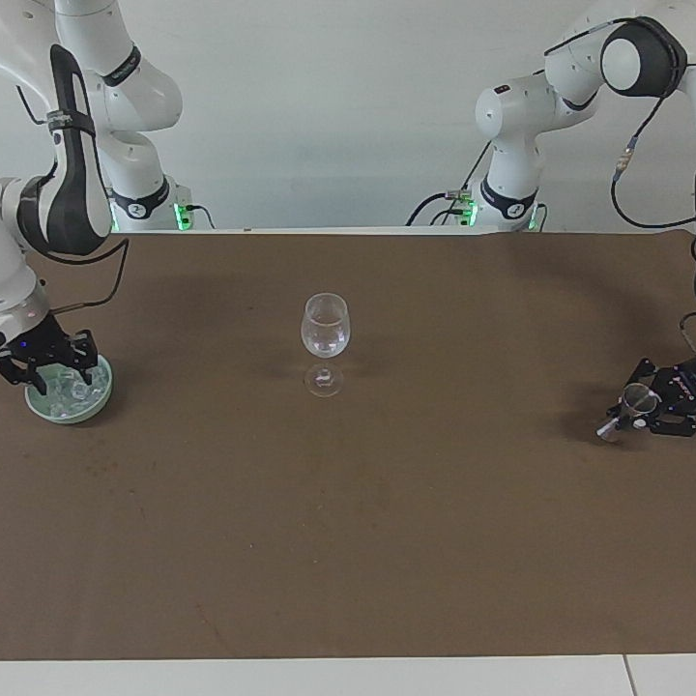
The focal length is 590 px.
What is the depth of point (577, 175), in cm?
192.9
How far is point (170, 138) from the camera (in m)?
1.759
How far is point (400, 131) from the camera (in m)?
1.771
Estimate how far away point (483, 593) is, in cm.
83.8
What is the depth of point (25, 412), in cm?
97.0
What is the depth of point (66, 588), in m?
0.828
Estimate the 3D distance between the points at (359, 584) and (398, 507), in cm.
12.8
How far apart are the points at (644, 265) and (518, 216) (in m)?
0.277
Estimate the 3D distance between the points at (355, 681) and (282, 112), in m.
1.454
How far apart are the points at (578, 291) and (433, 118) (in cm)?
82.8
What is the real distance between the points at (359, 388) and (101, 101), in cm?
70.0
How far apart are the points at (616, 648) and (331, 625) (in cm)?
38.2
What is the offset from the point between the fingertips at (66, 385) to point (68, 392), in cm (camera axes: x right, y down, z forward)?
-1.3, 1.5, 3.6
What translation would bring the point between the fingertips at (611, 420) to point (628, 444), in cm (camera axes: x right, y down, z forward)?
5.3, 4.4, 5.1
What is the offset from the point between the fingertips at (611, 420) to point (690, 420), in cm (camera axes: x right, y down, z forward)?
10.2, -0.4, -3.3
